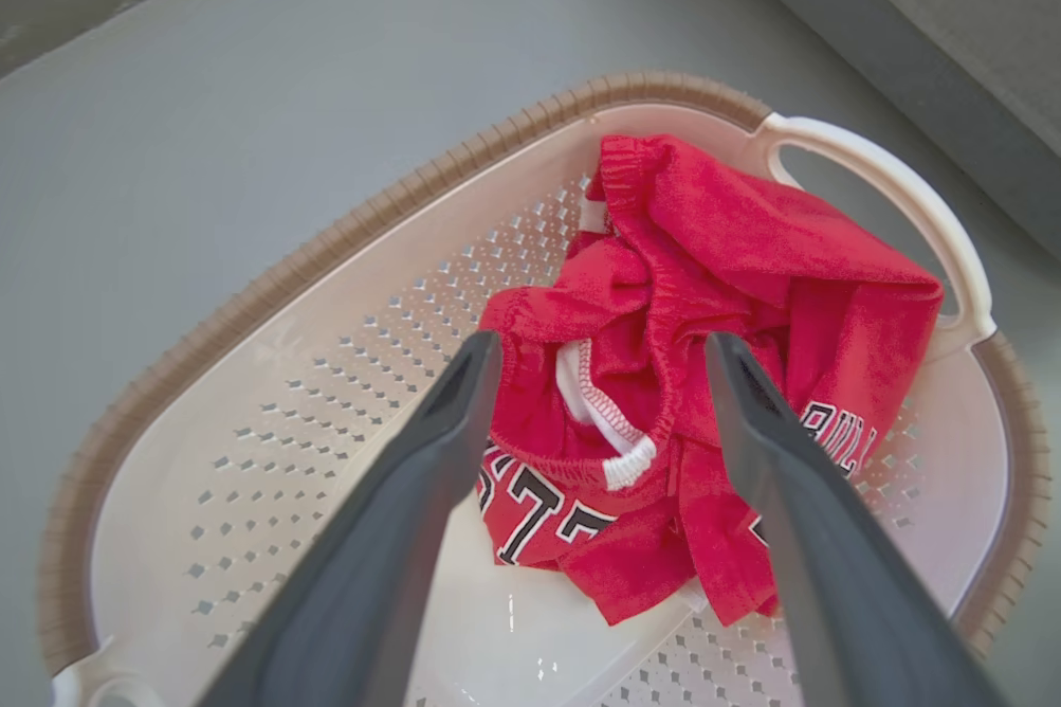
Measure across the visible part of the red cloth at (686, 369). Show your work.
Real size ≈ 18.3 cm
Opposite edges: (558, 569), (801, 191)
Size in pixels = sqrt((801 - 558)^2 + (569 - 191)^2) = 449 px
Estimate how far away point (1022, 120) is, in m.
0.248
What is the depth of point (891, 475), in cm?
20.3
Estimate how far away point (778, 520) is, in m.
0.072
